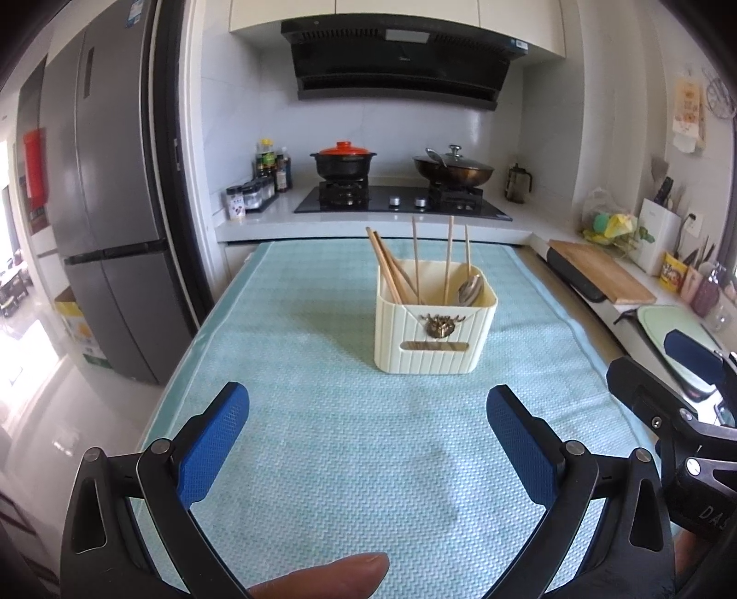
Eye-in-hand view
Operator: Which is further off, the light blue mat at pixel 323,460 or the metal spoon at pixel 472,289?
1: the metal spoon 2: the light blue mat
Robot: 1
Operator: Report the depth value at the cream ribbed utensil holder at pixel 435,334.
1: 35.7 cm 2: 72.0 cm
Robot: 1
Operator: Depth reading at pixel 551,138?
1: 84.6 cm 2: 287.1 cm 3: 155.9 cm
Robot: 1
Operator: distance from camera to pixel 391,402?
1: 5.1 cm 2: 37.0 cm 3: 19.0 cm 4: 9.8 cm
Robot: 2
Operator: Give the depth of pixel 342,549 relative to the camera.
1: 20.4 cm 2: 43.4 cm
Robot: 1
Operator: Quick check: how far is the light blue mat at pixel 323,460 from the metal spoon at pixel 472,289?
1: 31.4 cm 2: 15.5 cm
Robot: 1
